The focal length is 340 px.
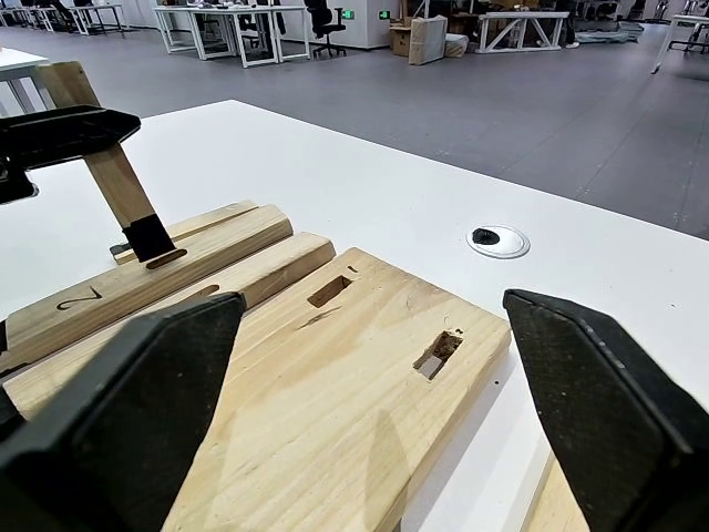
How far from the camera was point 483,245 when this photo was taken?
0.317 meters

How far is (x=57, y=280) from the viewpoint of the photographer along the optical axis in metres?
0.290

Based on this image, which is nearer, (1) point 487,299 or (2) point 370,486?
(2) point 370,486

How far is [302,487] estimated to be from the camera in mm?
142

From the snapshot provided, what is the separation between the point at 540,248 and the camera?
31.1cm

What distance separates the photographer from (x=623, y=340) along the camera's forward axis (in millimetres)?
64

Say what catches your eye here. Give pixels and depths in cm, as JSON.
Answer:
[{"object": "board", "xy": [331, 377], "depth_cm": 18.2}]

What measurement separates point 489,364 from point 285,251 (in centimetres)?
17.7

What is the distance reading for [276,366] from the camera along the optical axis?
0.189 m

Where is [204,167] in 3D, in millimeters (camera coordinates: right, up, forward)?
(-230, 162, 478)

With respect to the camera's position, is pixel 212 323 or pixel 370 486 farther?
pixel 370 486

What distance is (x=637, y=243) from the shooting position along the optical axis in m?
0.315

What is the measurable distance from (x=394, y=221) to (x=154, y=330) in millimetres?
308

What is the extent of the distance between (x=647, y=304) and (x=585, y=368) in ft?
0.834

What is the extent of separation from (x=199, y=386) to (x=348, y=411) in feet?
0.343

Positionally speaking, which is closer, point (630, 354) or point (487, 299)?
point (630, 354)

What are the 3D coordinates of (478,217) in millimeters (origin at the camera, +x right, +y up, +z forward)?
(118, 68, 356)

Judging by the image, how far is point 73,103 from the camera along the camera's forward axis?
0.707 feet
